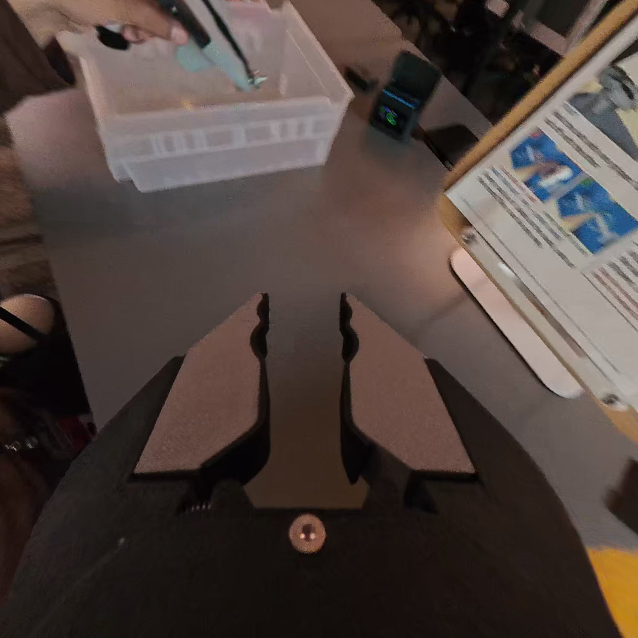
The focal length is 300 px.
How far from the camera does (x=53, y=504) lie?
0.05 metres

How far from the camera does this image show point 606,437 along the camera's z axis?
36.6 centimetres

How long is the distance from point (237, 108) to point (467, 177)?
0.26 m

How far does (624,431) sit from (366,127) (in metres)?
0.53

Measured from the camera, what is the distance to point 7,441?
28.6 cm

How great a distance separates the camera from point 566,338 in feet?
0.98

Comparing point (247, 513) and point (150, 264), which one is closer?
point (247, 513)

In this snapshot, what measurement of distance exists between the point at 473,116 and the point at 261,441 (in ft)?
2.46

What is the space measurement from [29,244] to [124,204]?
45.15 inches

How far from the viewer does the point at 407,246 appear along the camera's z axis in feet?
1.42

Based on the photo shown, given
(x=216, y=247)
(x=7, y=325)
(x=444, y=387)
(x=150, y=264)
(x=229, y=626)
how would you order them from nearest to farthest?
(x=229, y=626) < (x=444, y=387) < (x=150, y=264) < (x=216, y=247) < (x=7, y=325)

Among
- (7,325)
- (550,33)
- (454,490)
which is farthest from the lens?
(7,325)

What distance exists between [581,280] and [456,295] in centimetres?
13.6

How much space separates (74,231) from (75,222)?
1.3cm

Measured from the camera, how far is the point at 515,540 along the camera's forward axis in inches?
2.12

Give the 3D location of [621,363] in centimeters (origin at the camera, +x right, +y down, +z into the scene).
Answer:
(26.6, 4.0, 28.2)

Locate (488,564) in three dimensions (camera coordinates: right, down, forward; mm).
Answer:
(26, 38, 47)

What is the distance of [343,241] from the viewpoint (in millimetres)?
415

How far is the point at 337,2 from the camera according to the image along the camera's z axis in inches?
27.42

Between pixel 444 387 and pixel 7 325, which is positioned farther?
pixel 7 325

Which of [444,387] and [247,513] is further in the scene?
[444,387]

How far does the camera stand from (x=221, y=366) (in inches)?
3.49

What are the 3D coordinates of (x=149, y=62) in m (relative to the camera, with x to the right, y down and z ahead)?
(-0.242, -0.361, 0.426)
